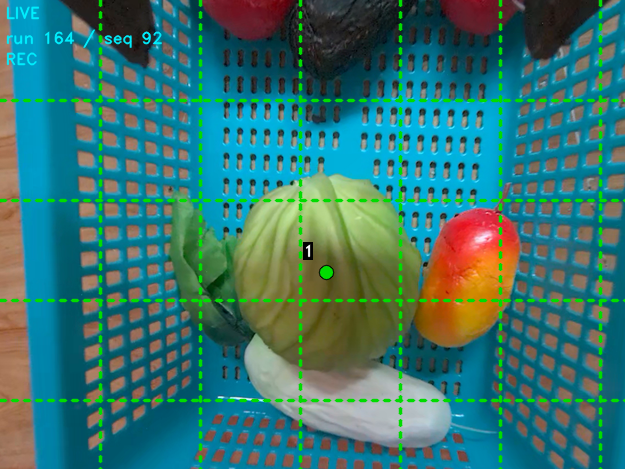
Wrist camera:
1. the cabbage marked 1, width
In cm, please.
9.1
